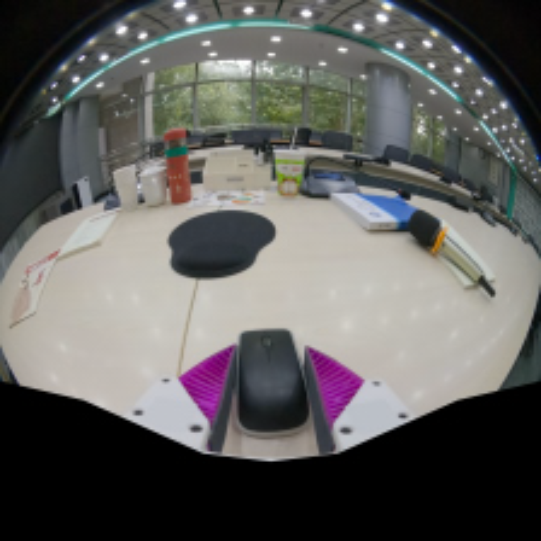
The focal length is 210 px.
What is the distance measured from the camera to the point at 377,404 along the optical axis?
0.244ft

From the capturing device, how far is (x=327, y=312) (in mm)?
246

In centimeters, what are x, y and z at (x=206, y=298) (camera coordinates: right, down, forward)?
(-8.3, 3.7, 26.2)

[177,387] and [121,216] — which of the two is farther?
[121,216]

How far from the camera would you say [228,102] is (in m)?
3.73

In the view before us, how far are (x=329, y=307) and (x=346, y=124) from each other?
6.06 metres

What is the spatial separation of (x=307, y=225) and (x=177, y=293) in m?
0.29

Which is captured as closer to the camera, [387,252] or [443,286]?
[443,286]

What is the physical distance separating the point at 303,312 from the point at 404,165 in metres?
2.89

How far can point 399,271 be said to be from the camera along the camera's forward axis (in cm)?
31.3

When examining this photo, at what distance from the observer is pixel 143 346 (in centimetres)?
19.4

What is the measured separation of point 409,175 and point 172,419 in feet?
7.77

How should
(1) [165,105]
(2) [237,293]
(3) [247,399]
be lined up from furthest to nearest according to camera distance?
(1) [165,105] → (2) [237,293] → (3) [247,399]

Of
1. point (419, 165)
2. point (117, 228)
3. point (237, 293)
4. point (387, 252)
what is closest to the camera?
point (237, 293)

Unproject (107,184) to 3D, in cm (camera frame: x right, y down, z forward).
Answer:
(-420.7, -218.9, 382.7)

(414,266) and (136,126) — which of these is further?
(136,126)

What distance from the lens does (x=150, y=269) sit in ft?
1.00

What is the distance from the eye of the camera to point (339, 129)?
14.747 feet

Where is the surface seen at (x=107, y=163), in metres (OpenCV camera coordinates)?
(-4.161, -2.718, 3.548)

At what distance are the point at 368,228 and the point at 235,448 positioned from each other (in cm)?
44.8

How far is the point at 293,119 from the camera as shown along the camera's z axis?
4.22 meters

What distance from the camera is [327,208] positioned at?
0.52 metres

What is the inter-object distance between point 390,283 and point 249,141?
2.74m
